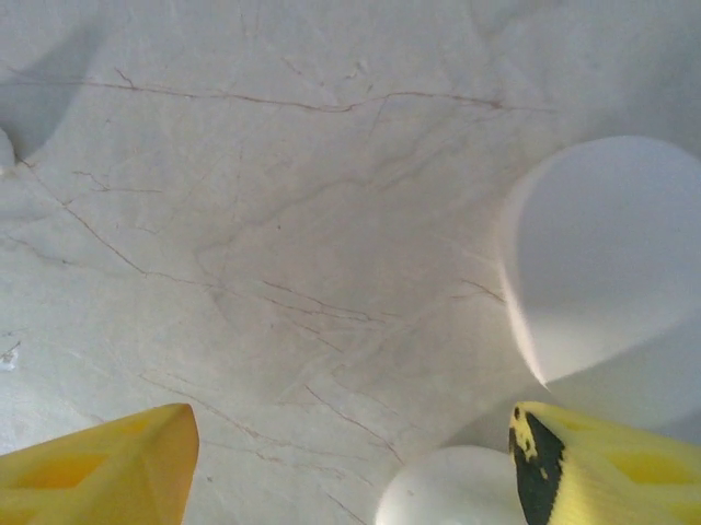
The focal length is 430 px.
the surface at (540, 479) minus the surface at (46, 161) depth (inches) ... -1.7
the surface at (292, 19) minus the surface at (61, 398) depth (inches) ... -0.9
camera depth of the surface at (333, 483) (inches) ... 4.9
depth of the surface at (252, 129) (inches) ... 4.5
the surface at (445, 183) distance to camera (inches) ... 4.3
